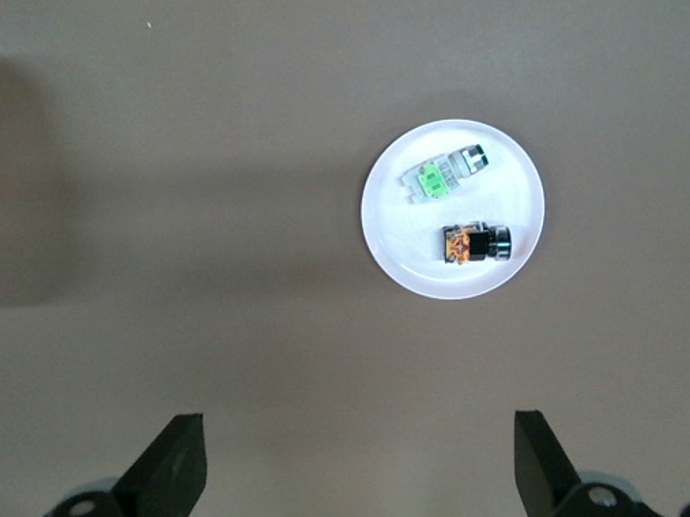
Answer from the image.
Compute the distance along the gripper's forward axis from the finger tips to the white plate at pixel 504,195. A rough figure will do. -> About 38 centimeters, forward only.
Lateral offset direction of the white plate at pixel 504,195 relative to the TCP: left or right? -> The white plate at pixel 504,195? right.
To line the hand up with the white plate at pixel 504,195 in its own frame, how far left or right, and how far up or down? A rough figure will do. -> It's 13 centimeters right and 5 centimeters up.
